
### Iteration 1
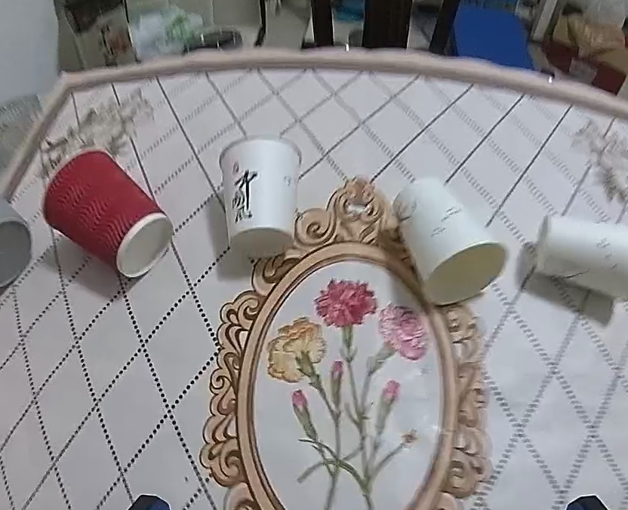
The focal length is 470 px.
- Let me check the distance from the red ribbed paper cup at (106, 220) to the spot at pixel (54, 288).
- Looks like 109 millimetres.
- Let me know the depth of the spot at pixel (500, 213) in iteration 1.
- Somewhere near 424 millimetres.
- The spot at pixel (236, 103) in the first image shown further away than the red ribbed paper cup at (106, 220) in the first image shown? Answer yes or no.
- yes

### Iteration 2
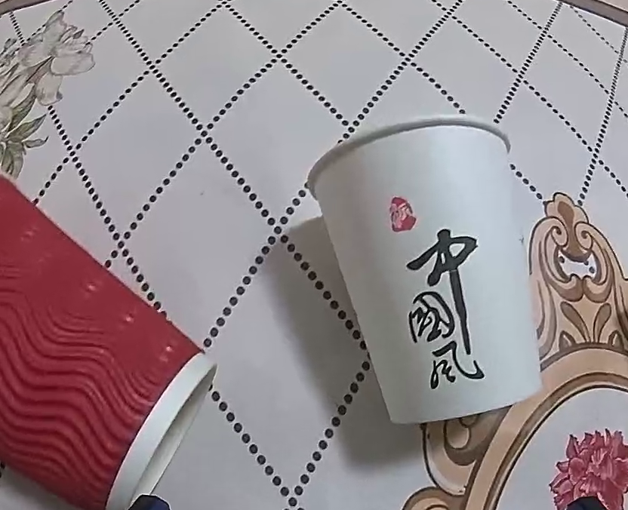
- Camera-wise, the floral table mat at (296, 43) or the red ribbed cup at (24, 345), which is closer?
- The red ribbed cup is closer to the camera.
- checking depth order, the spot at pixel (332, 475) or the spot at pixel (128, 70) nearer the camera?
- The spot at pixel (332, 475), by the look of it.
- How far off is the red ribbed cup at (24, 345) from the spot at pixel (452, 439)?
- About 150 millimetres apart.
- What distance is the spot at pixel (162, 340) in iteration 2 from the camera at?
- About 123 millimetres from the camera.

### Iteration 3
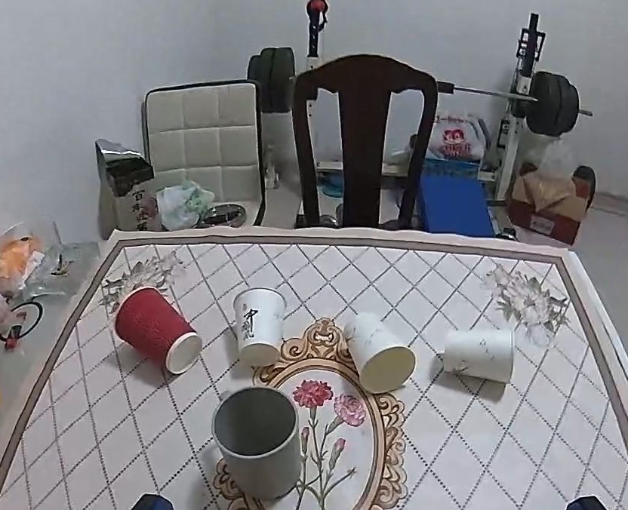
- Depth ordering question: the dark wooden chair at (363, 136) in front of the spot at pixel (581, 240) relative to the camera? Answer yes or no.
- yes
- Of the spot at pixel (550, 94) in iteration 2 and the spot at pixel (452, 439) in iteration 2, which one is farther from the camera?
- Farther: the spot at pixel (550, 94) in iteration 2
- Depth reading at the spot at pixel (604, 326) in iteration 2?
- It's about 184 millimetres away.
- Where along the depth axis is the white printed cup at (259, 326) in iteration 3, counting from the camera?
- It's about 582 millimetres away.
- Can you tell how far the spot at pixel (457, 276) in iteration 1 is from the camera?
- 342 millimetres from the camera.
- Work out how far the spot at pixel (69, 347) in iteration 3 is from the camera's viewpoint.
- Its depth is about 648 millimetres.
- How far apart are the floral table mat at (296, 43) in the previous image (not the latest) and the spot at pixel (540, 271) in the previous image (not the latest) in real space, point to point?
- 172 millimetres or so.
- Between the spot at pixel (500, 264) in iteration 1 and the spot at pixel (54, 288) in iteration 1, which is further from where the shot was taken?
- It's the spot at pixel (54, 288) in iteration 1.
